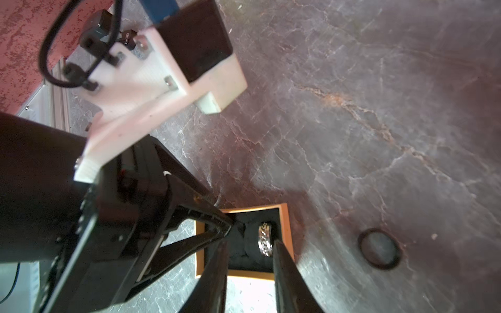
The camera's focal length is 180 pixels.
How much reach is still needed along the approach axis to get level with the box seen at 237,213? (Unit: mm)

Still 51 mm.

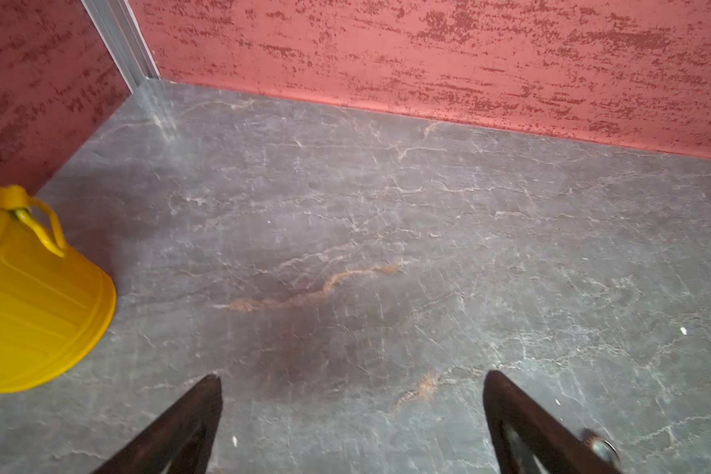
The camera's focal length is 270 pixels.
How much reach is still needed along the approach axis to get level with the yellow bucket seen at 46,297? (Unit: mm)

Still 66 mm.

